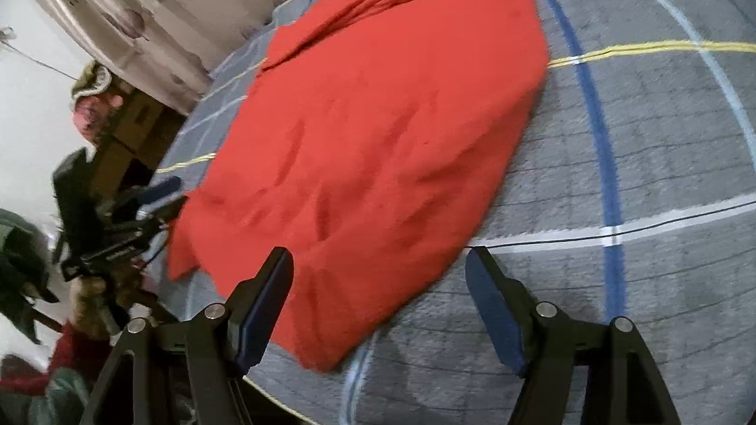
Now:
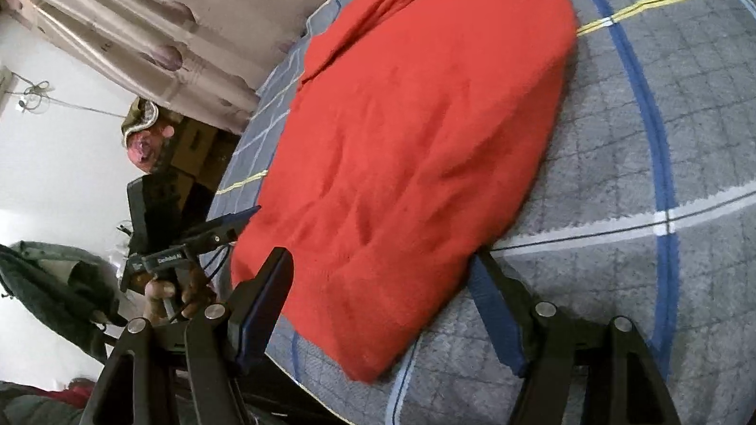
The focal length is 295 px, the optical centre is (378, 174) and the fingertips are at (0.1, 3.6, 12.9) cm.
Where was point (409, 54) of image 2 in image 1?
[380, 58]
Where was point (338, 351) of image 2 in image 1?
[296, 341]
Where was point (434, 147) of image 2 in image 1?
[401, 150]
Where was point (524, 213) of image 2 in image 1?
[483, 218]
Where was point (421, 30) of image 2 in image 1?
[394, 38]
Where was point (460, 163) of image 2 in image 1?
[436, 170]
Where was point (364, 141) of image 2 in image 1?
[325, 136]
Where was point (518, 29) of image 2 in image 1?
[491, 53]
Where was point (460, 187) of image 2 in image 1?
[437, 192]
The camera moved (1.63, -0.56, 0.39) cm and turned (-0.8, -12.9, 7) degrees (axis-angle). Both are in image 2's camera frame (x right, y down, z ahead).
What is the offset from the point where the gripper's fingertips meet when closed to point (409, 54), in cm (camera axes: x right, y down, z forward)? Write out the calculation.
Same point in image 1: (380, 58)
Lens distortion: too large to triangulate
Estimated depth ≈ 22.4 cm
Right of the camera ≈ 2.5 cm
Down from the camera ≈ -9.7 cm
Offset = (right, down, depth) − fingertips = (2.5, -9.7, 22.4) − (0.1, 3.6, 12.9) = (2.4, -13.3, 9.5) cm
Would closing now pinch that exact spot? no
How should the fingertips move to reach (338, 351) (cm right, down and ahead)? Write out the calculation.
Same point in image 1: (296, 341)
Lens distortion: too large to triangulate
Estimated depth ≈ 12.7 cm
Right of the camera ≈ -2.0 cm
Down from the camera ≈ 8.8 cm
Offset = (right, down, depth) − fingertips = (-2.0, 8.8, 12.7) − (0.1, 3.6, 12.9) = (-2.1, 5.2, -0.2) cm
Would closing now pinch that exact spot? no
